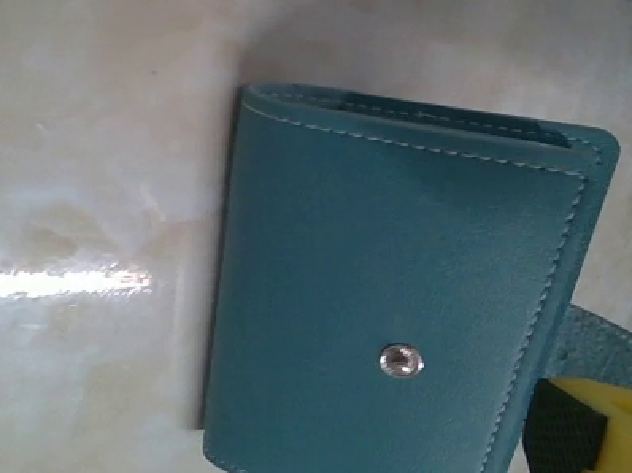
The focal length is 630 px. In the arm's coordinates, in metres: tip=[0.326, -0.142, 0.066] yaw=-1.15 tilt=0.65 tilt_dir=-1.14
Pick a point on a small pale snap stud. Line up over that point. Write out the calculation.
Small pale snap stud: pixel (400, 359)
Where the gripper would land: (85, 251)
Gap right in the picture ~ 0.052 m
Gap up in the picture ~ -0.024 m
Picture right, in the arm's axes = (cos(yaw), sin(yaw)) = (cos(-1.15), sin(-1.15)) = (0.408, -0.913)
Picture up, in the arm's axes = (-sin(yaw), cos(yaw)) = (0.913, 0.408)
Move = gap right * picture right + gap up * picture up = 0.052 * (0.408, -0.913) + (-0.024) * (0.913, 0.408) = (-0.001, -0.057) m
Target = tip + move = (0.326, -0.142) + (-0.001, -0.057) = (0.325, -0.199) m
Distance to move = sqrt((-0.001)**2 + (-0.057)**2) = 0.057 m
Lined up already (within 0.02 m)? 0.057 >= 0.02, so no
